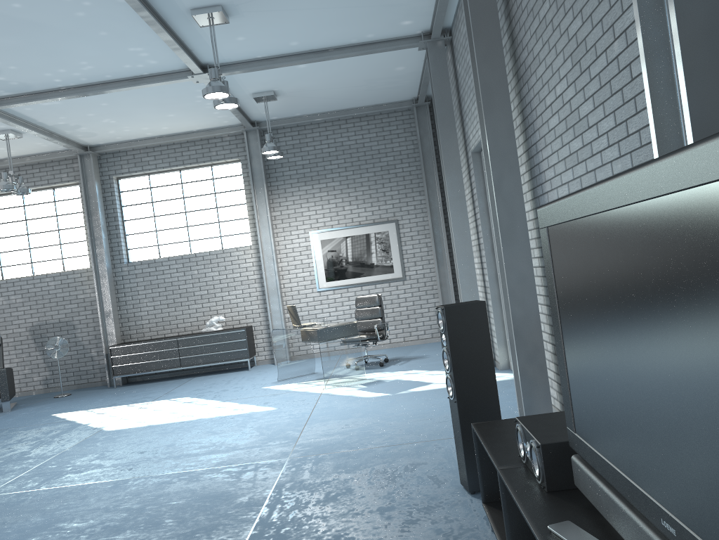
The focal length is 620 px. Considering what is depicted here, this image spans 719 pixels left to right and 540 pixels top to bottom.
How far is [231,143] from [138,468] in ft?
22.0

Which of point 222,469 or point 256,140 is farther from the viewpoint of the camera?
point 256,140

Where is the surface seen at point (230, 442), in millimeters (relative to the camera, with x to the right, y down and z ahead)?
(-1109, 1484, 5361)

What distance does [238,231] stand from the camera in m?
10.7

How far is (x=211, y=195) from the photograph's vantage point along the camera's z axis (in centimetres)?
1071

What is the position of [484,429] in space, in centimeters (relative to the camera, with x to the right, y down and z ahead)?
(58, 74, 287)

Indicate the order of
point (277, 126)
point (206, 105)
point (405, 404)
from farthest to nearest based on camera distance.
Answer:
point (277, 126) → point (206, 105) → point (405, 404)

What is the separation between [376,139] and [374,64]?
2266 mm

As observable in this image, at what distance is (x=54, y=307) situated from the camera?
10613 mm

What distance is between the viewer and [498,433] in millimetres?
2781

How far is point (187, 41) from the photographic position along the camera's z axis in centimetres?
668

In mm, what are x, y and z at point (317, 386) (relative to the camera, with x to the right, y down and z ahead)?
(-520, 1422, 7621)

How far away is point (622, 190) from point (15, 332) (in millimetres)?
11436

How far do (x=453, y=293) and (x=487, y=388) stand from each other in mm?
6669

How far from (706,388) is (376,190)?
9.52 meters

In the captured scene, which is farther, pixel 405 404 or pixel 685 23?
pixel 405 404

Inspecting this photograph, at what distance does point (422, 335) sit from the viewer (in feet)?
34.0

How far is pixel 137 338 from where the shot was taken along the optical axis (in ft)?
34.6

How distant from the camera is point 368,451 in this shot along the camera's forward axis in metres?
4.52

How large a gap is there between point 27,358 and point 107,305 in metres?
1.75

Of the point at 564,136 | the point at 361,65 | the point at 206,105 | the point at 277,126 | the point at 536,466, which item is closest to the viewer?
the point at 536,466

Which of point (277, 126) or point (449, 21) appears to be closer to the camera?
point (449, 21)

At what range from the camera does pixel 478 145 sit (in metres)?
6.65
